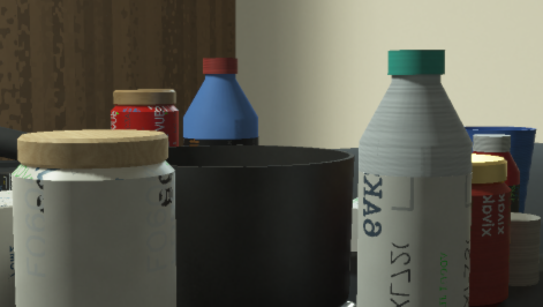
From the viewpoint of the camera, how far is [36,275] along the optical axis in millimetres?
407

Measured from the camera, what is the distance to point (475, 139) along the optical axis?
0.706 metres

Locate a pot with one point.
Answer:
(233,222)

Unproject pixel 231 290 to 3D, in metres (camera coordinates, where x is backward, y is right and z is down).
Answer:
(-0.495, -0.024, 0.082)

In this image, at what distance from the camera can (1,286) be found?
0.457 meters

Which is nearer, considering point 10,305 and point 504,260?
point 10,305

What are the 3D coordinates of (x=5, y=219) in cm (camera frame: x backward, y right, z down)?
(-45.6, -14.9, 3.7)

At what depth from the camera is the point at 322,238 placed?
517 millimetres

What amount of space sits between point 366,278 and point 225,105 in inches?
10.66

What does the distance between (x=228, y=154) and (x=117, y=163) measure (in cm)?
25.2

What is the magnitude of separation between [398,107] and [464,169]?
0.152 feet

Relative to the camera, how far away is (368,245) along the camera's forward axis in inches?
17.59

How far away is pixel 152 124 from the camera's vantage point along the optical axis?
768 mm

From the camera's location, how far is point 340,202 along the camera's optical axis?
53.1cm

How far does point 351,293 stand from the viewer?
1.876ft

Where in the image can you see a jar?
[95, 248]

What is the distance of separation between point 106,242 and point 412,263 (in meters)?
0.157
